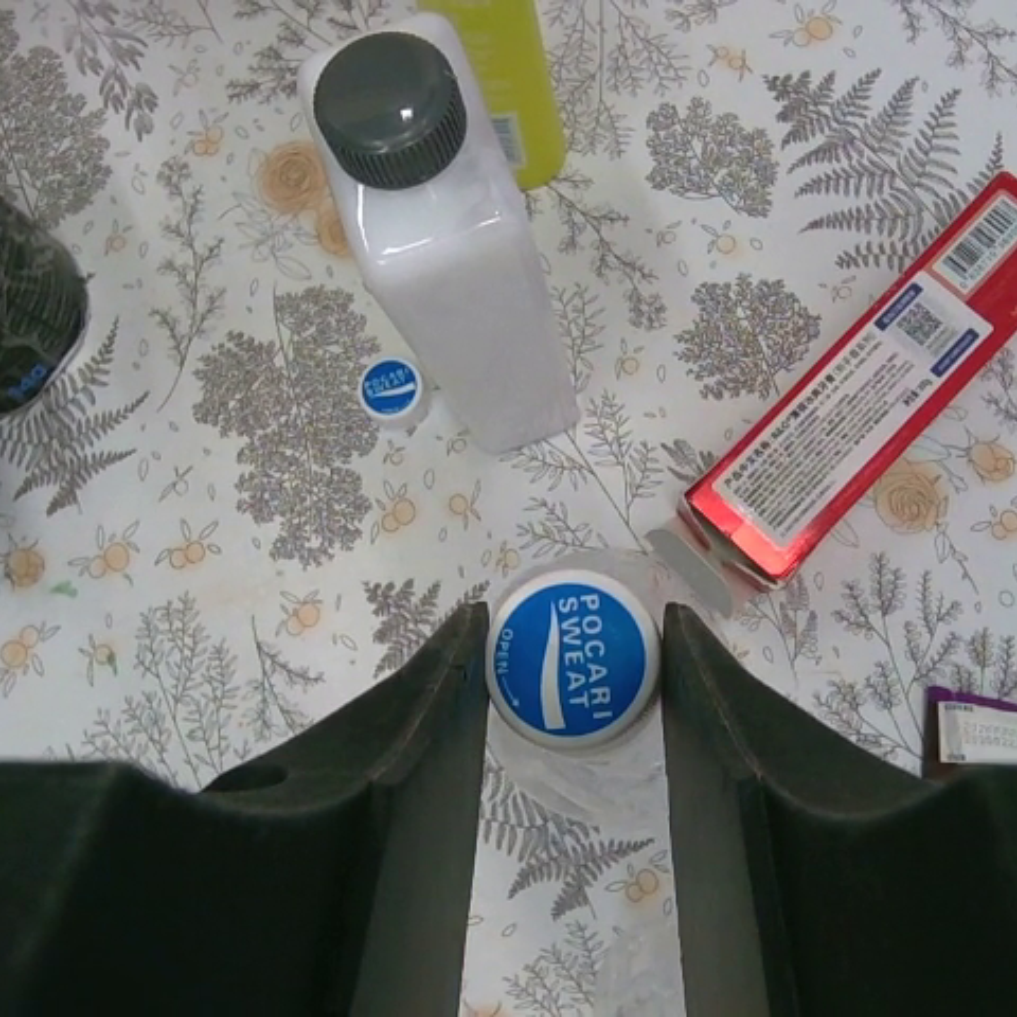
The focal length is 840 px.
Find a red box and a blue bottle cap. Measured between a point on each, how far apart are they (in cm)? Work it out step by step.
Red box: pixel (850, 418), depth: about 31.4 cm
Blue bottle cap: pixel (573, 647), depth: about 13.3 cm
Offset across the image: about 11.8 cm
Depth offset = 31.4 - 13.3 = 18.1 cm
Straight-line distance = sqrt(offset across the image^2 + depth offset^2) = sqrt(11.8^2 + 18.1^2) = 21.6 cm
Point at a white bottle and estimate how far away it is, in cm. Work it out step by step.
Pixel: (422, 181)
Edge pixels: (361, 272), (525, 209)
Apparent size = sqrt((525 - 361)^2 + (272 - 209)^2) = 176 px
Physical size: about 4.5 cm
Distance = focal length * physical size / apparent size = 840 * 4.5 / 176 = 21.5 cm
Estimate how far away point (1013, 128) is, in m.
0.377
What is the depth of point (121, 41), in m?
0.428
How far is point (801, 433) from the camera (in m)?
0.315
